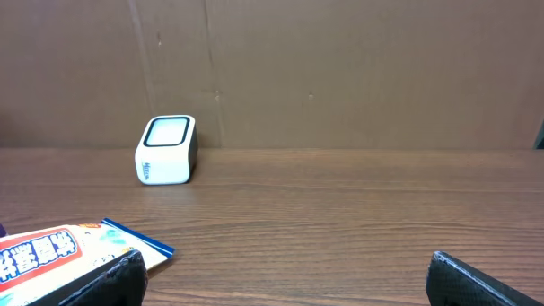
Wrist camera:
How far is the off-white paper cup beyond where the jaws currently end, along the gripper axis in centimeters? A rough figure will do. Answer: I don't see the off-white paper cup anywhere in the frame.
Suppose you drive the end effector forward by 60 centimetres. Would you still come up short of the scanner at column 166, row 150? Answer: no
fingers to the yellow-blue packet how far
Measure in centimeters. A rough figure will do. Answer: 30 centimetres
